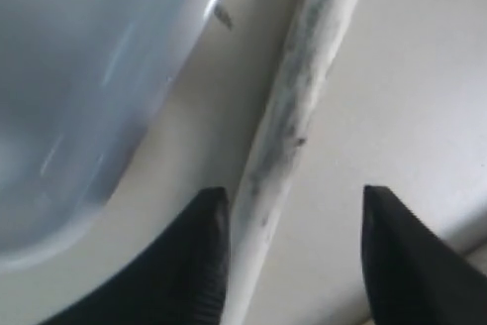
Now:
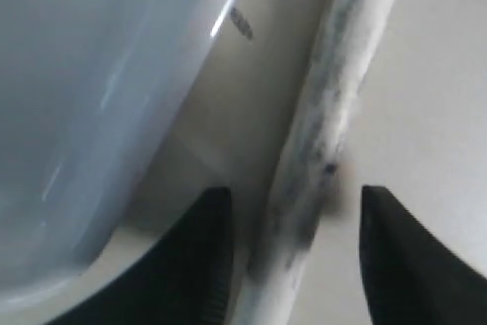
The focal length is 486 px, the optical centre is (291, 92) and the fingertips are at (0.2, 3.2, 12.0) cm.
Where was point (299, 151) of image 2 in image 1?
[274, 127]
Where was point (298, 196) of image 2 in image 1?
[273, 165]
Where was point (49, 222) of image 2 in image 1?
[49, 192]
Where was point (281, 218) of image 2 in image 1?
[258, 183]
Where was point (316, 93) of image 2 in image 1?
[290, 78]
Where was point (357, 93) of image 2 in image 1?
[326, 77]
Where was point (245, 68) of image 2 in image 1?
[227, 53]
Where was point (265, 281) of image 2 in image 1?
[243, 237]
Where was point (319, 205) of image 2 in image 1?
[290, 171]
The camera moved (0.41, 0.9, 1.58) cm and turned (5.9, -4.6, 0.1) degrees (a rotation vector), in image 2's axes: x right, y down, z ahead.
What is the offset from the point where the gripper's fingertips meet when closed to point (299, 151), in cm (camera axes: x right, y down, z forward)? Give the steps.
Match in image 1: (274, 127)
Lens distortion: small
With the camera's turn undone = (274, 127) rotated by (-5.9, 4.6, -0.1) degrees = (313, 178)
Disparity in y = 178 - 151 = 27 px
Pixels from centre = 178 - 92 = 86 px
Depth = (focal length · move down - pixels from centre · move ahead) / disparity = (486 · 0.9 - 86 · 1.58) / 27 = (437.4 - 135.88) / 27 = 301.52 / 27 = 11.2 cm
Right of the camera = (x - centre x) · depth / focal length = (299 - 291) · 11.2 / 486 = 0.2 cm
Down from the camera = (y - centre y) · depth / focal length = (151 - 92) · 11.2 / 486 = 1.4 cm
Offset = (right, down, depth) - fingertips = (0.2, 1.4, 11.2) - (0.2, 3.2, 12.0) = (0.0, -1.8, -0.8) cm
Is that point where the fingertips would close? no
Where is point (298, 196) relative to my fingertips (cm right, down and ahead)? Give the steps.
Match in image 1: (273, 165)
Lens distortion: small
With the camera's turn undone = (273, 165) rotated by (-5.9, 4.6, -0.1) degrees = (312, 217)
Disparity in y = 217 - 196 = 21 px
Pixels from centre = 217 - 92 = 125 px
Depth = (focal length · move down - pixels from centre · move ahead) / disparity = (486 · 0.9 - 125 · 1.58) / 21 = (437.4 - 197.5) / 21 = 239.9 / 21 = 11.4 cm
Right of the camera = (x - centre x) · depth / focal length = (298 - 291) · 11.4 / 486 = 0.2 cm
Down from the camera = (y - centre y) · depth / focal length = (196 - 92) · 11.4 / 486 = 2.4 cm
Offset = (right, down, depth) - fingertips = (0.2, 2.4, 11.4) - (0.2, 3.2, 12.0) = (0.0, -0.8, -0.6) cm
Is that point where the fingertips would close? yes
